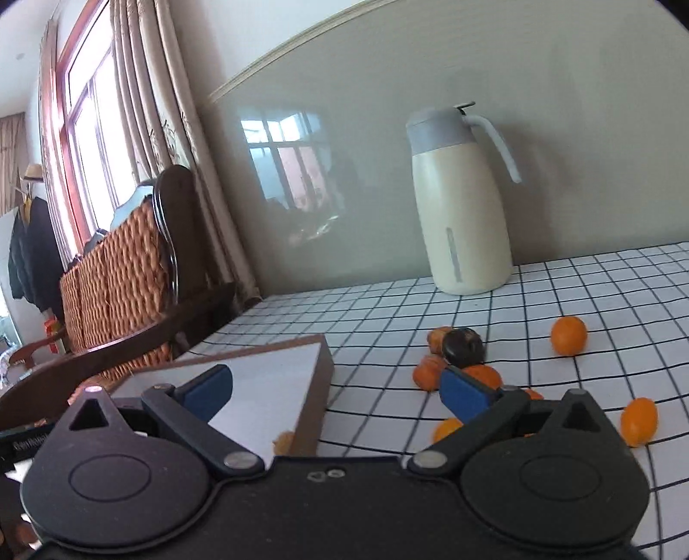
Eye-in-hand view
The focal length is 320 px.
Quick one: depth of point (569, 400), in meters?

The depth is 0.070 m.

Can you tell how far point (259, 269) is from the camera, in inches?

Close to 32.0 in.

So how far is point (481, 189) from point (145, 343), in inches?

The distance is about 25.2 in.

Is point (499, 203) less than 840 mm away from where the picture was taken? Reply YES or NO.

YES.

